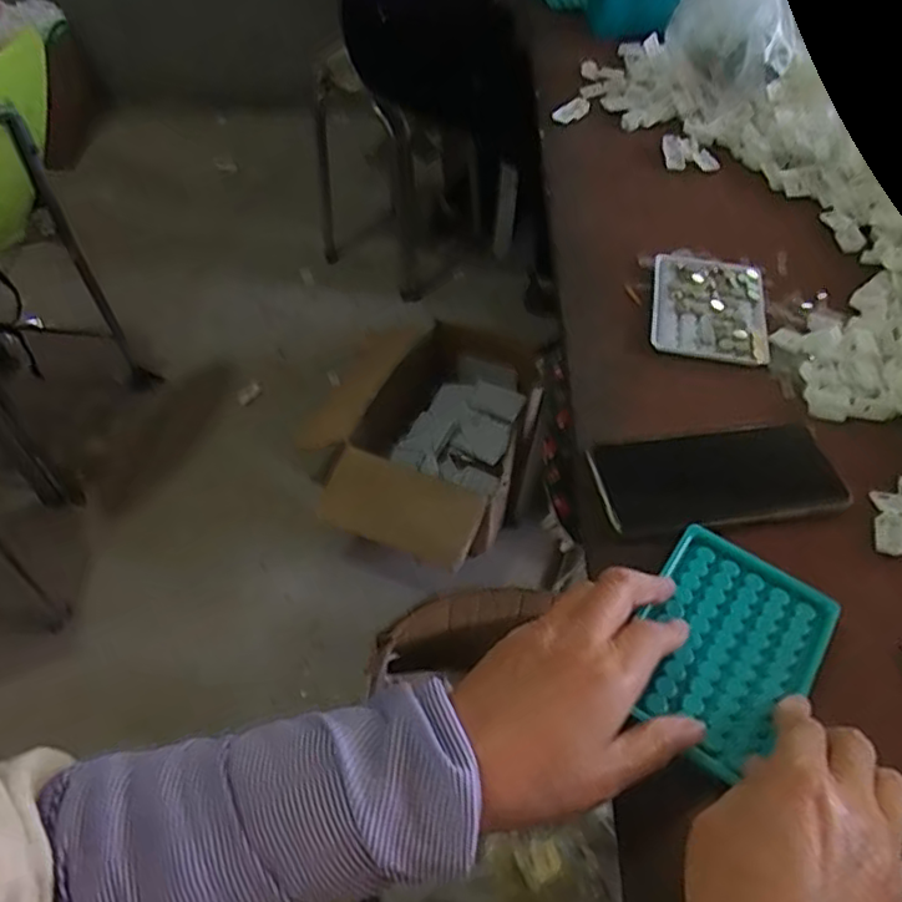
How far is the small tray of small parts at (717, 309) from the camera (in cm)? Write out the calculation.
Edge pixels: (650, 310), (766, 310)
Actual size ~ 10.1 cm
Size in pixels = 766 - 650 = 116 px
Focal length ~ 710 px
Distance from the camera = focal length * actual size / size in pixels = 710 * 10.1 / 116 = 61.8 cm
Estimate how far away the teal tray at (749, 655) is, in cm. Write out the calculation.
Edge pixels: (794, 576), (691, 761)
Actual size ~ 12.0 cm
Size in pixels = sqrt((794 - 691)**2 + (761 - 576)**2) = 212 px
Distance from the camera = focal length * actual size / size in pixels = 710 * 12.0 / 212 = 40.2 cm
